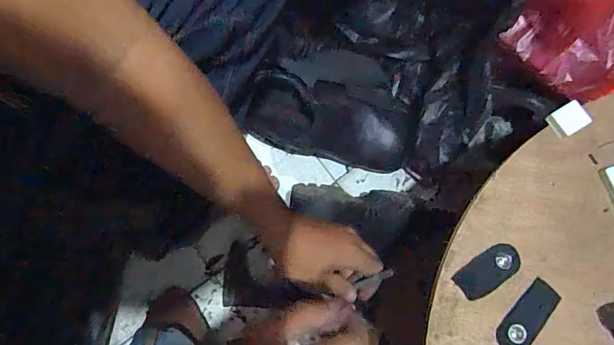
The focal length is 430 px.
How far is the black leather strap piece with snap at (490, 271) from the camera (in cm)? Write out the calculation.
Edge pixels: (462, 291), (515, 248)
Physical size ≈ 5.6 cm
Size in pixels = √((515 − 462)² + (291 − 248)²) = 68 px
Distance = focal length × physical size ÷ size in pixels = 430 × 5.6 ÷ 68 = 35.4 cm
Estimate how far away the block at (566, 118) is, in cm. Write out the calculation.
Edge pixels: (552, 130), (585, 109)
Physical size ≈ 3.4 cm
Size in pixels = √((585 − 552)² + (130 − 109)²) = 39 px
Distance = focal length × physical size ÷ size in pixels = 430 × 3.4 ÷ 39 = 37.5 cm
